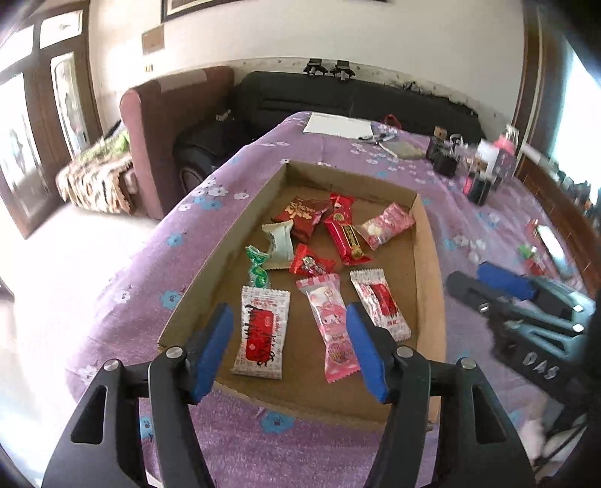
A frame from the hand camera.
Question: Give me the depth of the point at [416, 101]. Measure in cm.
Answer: 114.4 cm

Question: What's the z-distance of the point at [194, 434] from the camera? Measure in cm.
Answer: 4.4 cm

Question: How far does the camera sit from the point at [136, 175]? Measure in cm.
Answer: 113.9 cm

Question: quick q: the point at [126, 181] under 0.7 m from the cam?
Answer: No

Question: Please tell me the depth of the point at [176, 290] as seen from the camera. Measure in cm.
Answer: 20.1 cm

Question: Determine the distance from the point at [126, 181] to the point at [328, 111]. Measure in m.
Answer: 1.387 m

